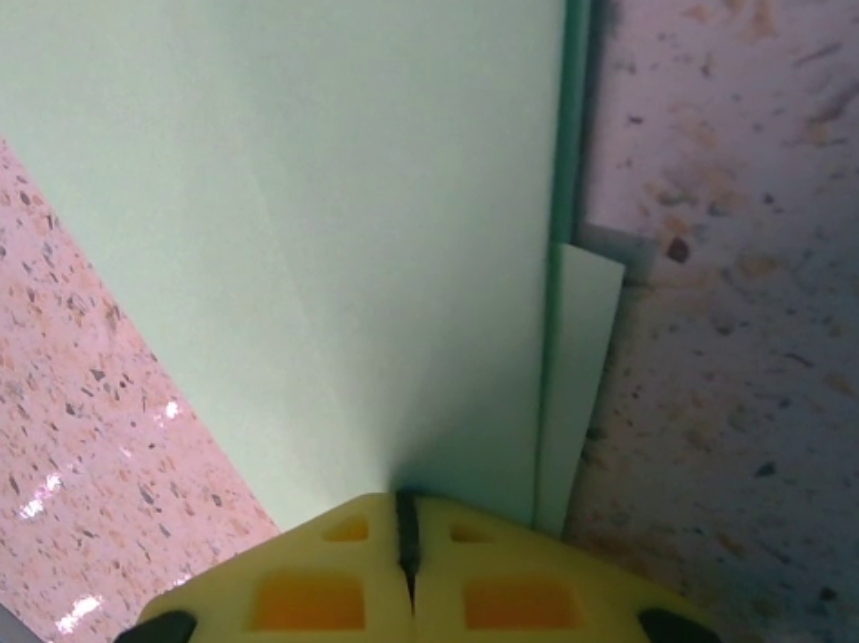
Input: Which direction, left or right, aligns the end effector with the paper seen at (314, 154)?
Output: left
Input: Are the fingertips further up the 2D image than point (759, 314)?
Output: no
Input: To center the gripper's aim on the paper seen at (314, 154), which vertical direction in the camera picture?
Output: up
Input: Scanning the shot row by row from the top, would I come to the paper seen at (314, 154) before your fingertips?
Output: yes
